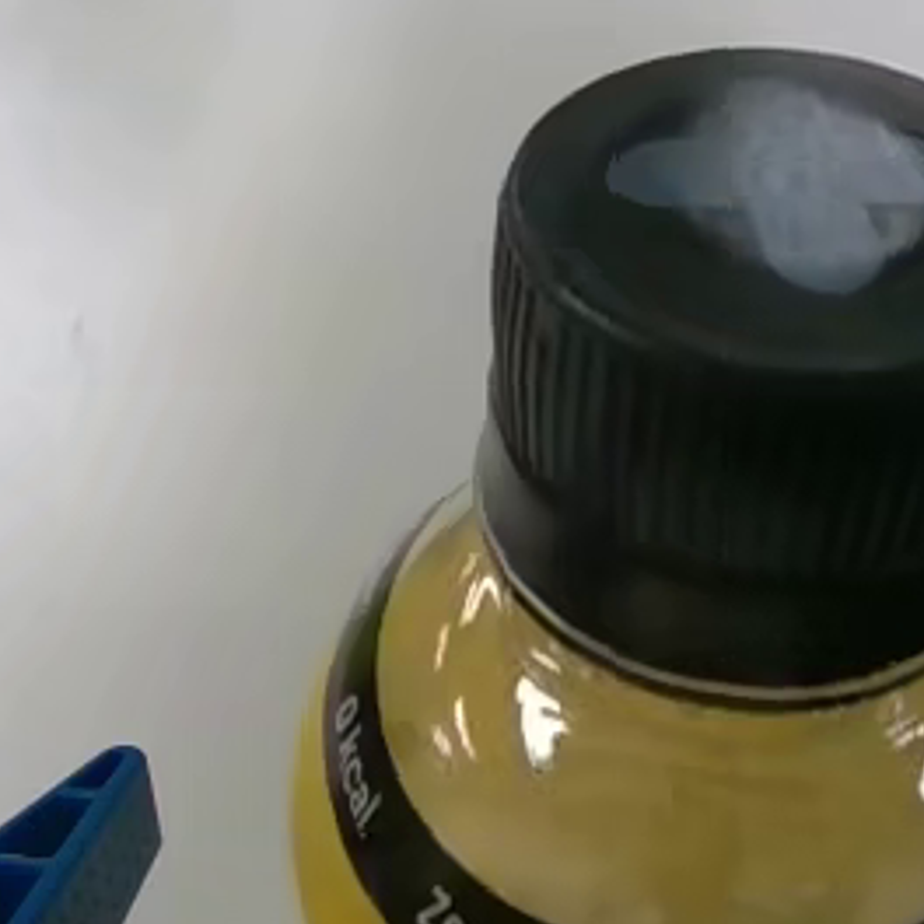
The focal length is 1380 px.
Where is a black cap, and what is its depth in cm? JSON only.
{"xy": [733, 365], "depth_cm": 6.4}
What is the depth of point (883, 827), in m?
0.08
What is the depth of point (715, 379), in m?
0.06
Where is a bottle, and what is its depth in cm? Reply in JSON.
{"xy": [680, 880], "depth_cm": 8.0}
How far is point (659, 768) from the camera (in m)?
0.08
